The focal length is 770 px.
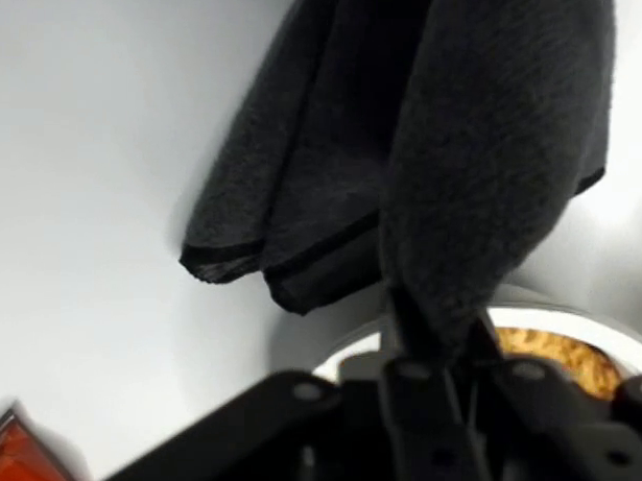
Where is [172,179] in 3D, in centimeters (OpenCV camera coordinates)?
(-5.6, -2.3, 28.5)

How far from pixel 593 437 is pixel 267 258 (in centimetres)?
19.7

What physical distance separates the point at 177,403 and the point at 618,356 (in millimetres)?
189

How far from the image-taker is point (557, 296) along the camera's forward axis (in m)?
0.312

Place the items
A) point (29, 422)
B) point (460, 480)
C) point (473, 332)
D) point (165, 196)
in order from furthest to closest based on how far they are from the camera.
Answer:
1. point (29, 422)
2. point (165, 196)
3. point (473, 332)
4. point (460, 480)

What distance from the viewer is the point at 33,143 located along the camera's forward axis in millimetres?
277

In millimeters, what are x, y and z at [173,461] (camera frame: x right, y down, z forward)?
(-20, 30, 102)

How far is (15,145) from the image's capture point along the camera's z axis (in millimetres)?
278

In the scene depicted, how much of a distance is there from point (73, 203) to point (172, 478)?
212mm

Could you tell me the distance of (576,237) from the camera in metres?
0.297

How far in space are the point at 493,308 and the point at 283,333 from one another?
105 millimetres

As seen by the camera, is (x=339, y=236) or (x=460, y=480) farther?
(x=339, y=236)

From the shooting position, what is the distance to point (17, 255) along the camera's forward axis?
303mm

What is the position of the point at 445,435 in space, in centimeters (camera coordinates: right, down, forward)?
(1.6, 2.6, 10.2)

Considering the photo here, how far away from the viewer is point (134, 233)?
0.974ft

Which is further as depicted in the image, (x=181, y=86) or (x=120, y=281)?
(x=120, y=281)

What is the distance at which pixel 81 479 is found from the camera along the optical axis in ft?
1.214

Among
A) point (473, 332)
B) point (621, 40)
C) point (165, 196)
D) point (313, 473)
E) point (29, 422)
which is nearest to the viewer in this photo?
point (313, 473)

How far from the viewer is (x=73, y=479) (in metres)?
0.368

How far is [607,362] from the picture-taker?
285 millimetres

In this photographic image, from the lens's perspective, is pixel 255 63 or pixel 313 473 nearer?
pixel 313 473

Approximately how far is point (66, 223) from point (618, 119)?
207mm

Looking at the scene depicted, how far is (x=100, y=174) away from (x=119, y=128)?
0.021 metres
